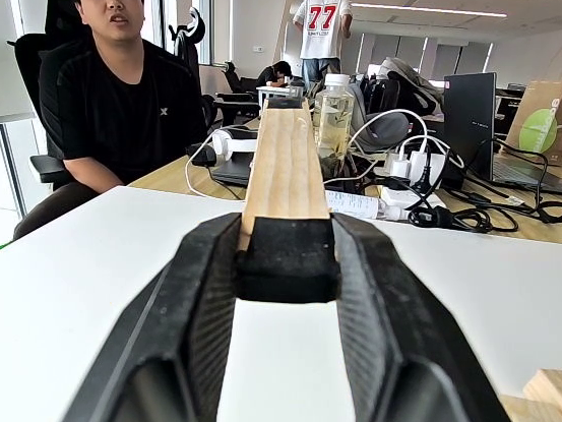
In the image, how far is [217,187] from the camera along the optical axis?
1.892 ft

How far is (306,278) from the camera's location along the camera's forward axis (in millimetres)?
83

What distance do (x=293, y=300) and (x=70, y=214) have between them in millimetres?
443

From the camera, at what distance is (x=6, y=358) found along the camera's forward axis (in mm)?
214

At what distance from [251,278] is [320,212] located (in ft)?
0.120

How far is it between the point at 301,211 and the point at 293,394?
0.155 meters

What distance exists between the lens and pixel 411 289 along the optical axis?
0.198 feet

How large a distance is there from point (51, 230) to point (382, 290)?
17.29 inches

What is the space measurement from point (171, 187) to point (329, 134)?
0.301 m

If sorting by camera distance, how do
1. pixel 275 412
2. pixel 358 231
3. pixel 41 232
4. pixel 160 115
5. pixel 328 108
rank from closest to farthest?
1. pixel 358 231
2. pixel 275 412
3. pixel 41 232
4. pixel 328 108
5. pixel 160 115

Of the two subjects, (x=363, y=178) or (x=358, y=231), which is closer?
(x=358, y=231)

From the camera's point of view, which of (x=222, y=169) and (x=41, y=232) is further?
(x=222, y=169)

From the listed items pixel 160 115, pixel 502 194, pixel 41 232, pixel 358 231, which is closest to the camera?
pixel 358 231

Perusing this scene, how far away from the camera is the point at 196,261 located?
0.217 ft

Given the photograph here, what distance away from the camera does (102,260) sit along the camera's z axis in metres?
0.329

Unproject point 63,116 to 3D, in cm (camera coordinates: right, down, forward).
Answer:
(-59.4, -25.8, 85.7)

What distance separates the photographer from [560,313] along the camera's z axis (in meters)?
0.299

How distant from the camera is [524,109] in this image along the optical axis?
44.26 inches

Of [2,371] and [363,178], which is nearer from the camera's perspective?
[2,371]

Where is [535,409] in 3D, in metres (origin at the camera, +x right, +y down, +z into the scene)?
(0.151, 0.118, 0.178)

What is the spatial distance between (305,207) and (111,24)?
1.003 meters

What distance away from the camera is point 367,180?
0.639 metres

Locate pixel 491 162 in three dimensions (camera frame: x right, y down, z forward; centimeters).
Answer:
(49.5, -11.4, 71.6)
